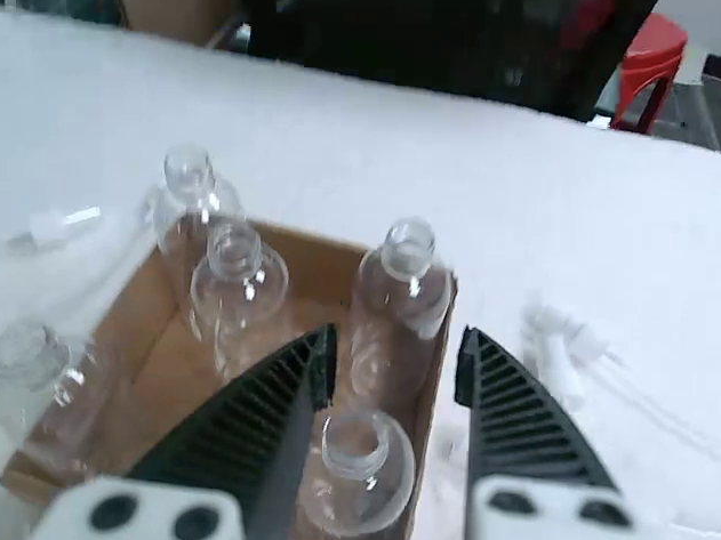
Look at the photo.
Measured in 3D, the distance from the surface at 633,296 to the surface at 358,148 is twenty-one centimetres.
From the lens, the surface at 271,387 is about eleven centimetres away.
Along the camera's viewing axis, the surface at 633,296 is thirty-two centimetres out.
Comparing the surface at 160,182 with the surface at 433,492, the object at greater depth is the surface at 160,182.
In the real scene, the surface at 279,156 and the surface at 433,492 are separated by twenty-four centimetres, point to point.
The segment joining the surface at 271,387 and the surface at 160,182 has a length of twenty-seven centimetres.
The distance between the lens and the surface at 279,156 is thirty-seven centimetres.
